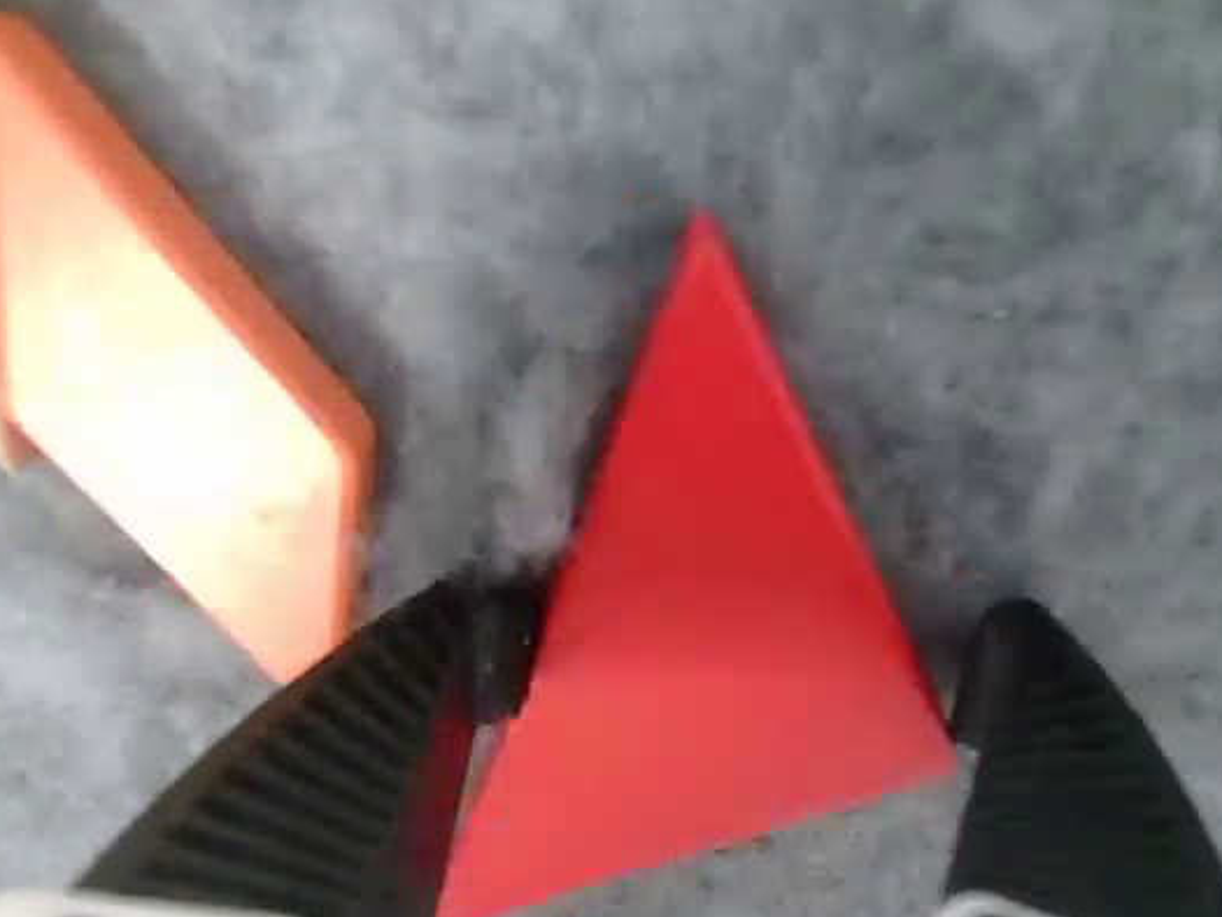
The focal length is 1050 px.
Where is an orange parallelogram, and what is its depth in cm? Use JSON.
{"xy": [161, 380], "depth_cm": 9.6}
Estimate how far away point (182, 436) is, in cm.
9.9
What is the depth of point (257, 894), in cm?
7.8
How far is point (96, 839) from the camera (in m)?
0.137
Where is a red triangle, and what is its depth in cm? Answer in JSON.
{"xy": [732, 690], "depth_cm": 11.3}
